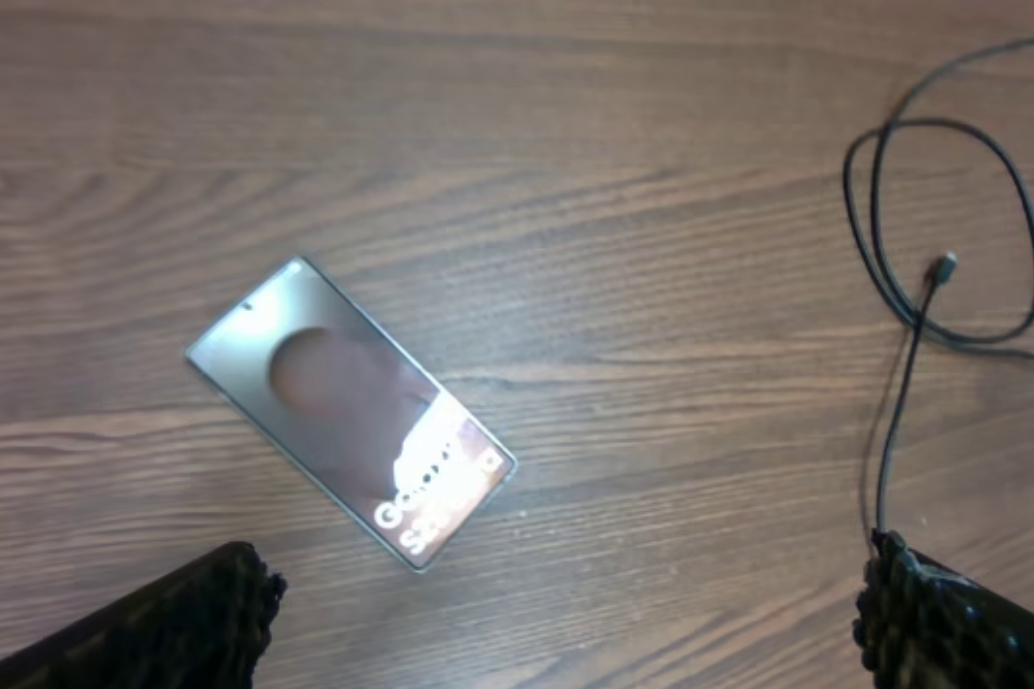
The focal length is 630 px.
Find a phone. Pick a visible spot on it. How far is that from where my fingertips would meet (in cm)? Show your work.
Where the fingertips would meet: at (565, 573), depth ≈ 9.5 cm
Phone: at (301, 360), depth ≈ 32.5 cm
Forward = object depth − fingertip depth = 32.5 − 9.5 = 23.0 cm
Right of the fingertips ≈ -13.9 cm
Down from the fingertips ≈ -2.9 cm
Total distance = √(forward² + right² + down²) = √(23.0² + (-13.9)² + (-2.9)²) = 27.0 cm
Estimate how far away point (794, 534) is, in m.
0.404
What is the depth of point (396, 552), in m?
0.331
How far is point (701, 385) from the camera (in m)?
0.401
